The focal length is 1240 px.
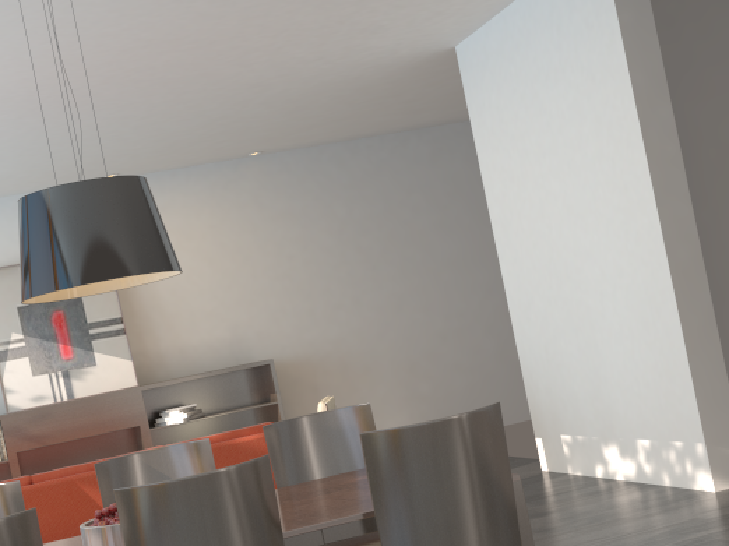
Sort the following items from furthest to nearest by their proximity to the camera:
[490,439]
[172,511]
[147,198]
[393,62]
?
1. [393,62]
2. [147,198]
3. [490,439]
4. [172,511]

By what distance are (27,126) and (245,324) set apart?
3853mm

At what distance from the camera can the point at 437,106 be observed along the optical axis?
38.1 ft

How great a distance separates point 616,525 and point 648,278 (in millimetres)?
1484

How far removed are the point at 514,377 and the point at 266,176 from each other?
3275mm

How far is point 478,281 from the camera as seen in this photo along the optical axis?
12.8m

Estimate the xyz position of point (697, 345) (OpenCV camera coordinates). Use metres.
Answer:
(1.84, 0.41, 6.92)

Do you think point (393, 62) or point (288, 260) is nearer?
point (393, 62)

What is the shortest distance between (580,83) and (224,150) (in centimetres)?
475

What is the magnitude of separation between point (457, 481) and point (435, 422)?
20 cm

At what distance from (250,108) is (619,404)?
385 centimetres

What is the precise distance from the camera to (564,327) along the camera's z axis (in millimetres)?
8253

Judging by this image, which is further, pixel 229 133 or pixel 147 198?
pixel 229 133

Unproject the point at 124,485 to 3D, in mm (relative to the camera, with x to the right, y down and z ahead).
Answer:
(-970, 859, 4946)

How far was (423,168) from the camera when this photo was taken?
12.7 meters

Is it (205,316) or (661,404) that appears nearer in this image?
(661,404)

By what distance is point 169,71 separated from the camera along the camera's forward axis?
8.02 metres

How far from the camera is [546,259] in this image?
27.3 feet

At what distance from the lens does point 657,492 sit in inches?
284

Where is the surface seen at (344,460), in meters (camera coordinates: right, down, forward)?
(-0.09, 0.79, 5.22)

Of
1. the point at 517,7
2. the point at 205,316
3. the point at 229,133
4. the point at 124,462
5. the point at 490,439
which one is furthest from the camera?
the point at 205,316

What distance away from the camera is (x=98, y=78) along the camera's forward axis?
7792 mm

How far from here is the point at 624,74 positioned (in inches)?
276
